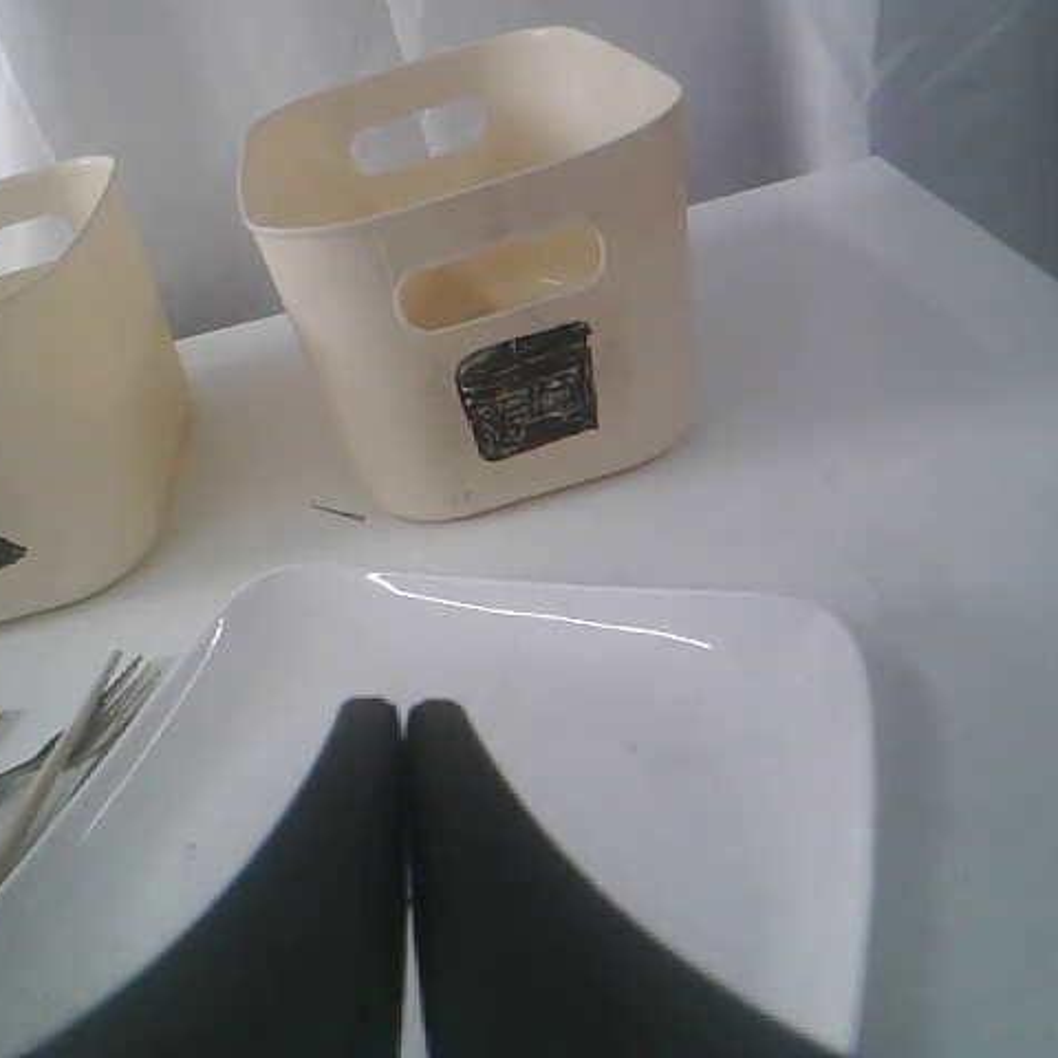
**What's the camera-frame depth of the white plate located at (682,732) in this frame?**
about 11.8 in

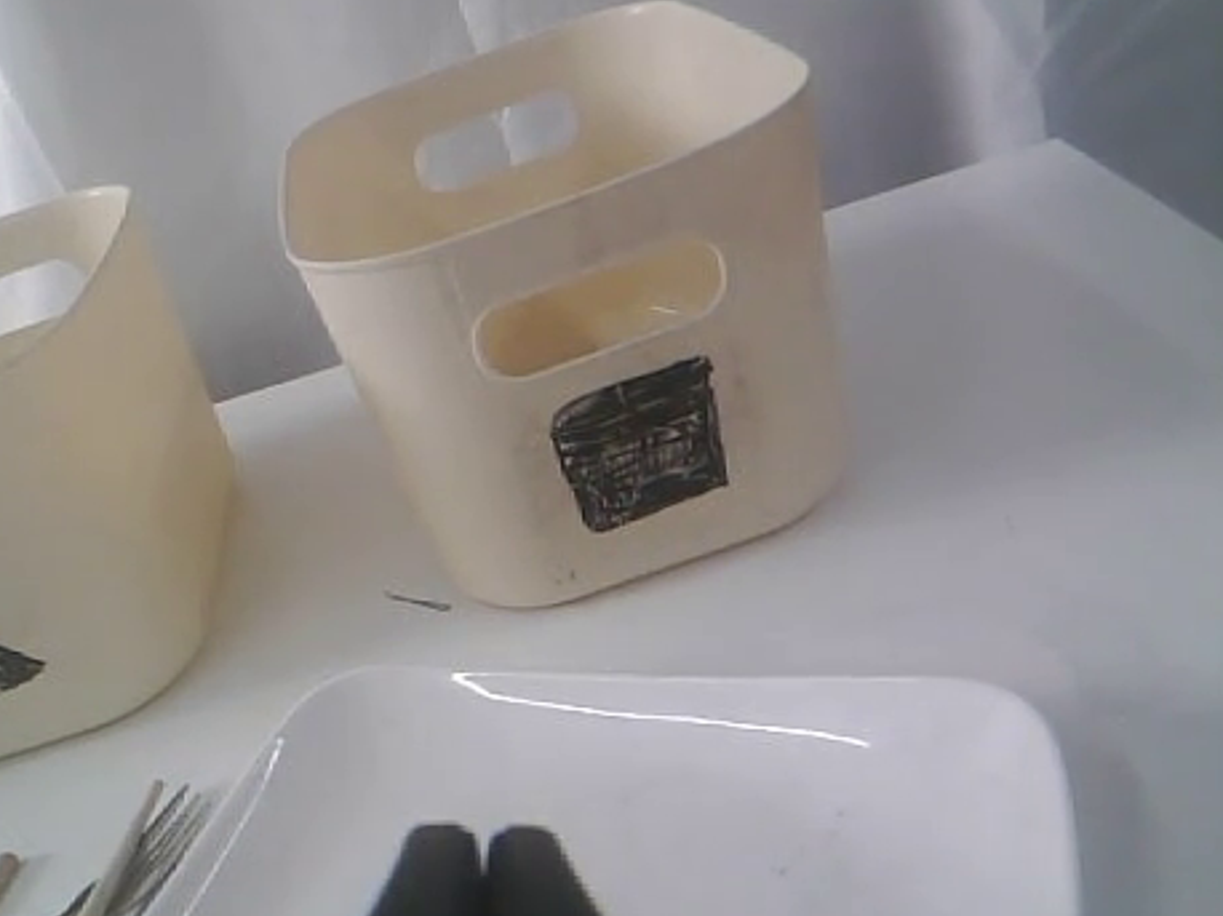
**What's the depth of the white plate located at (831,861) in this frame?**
about 11.7 in

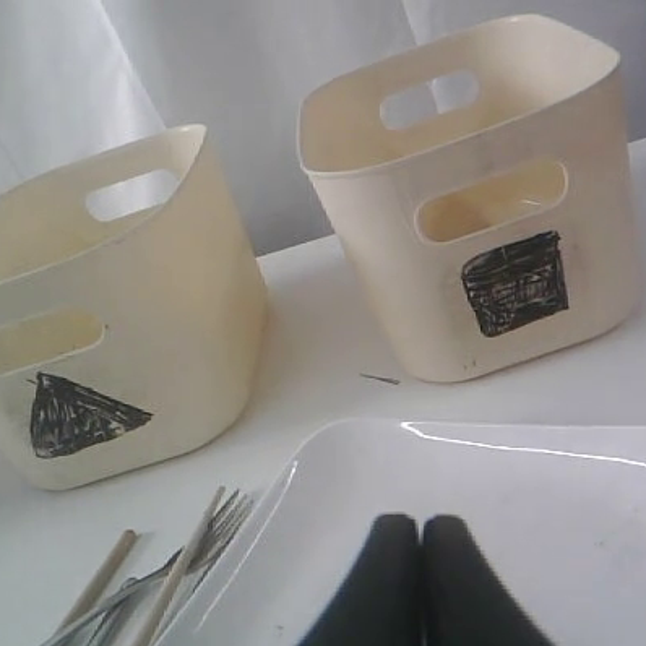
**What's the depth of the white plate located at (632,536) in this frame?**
about 11.7 in

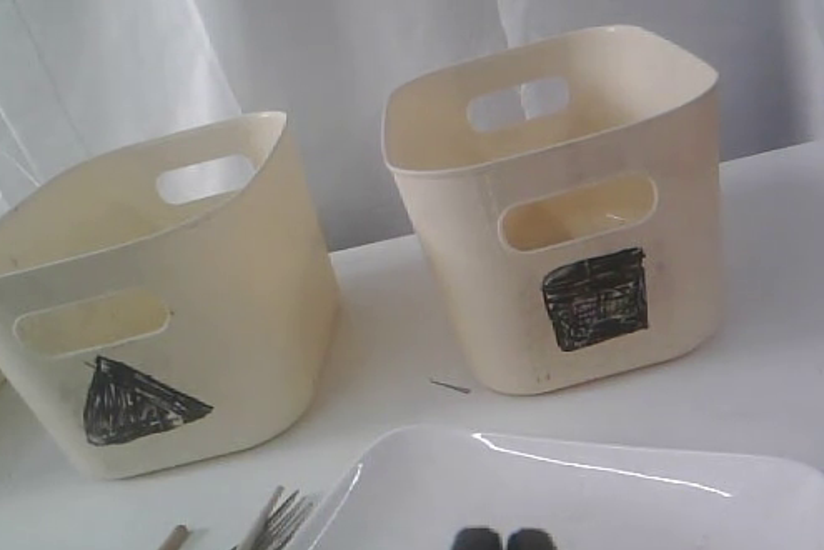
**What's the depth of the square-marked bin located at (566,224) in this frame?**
about 21.7 in

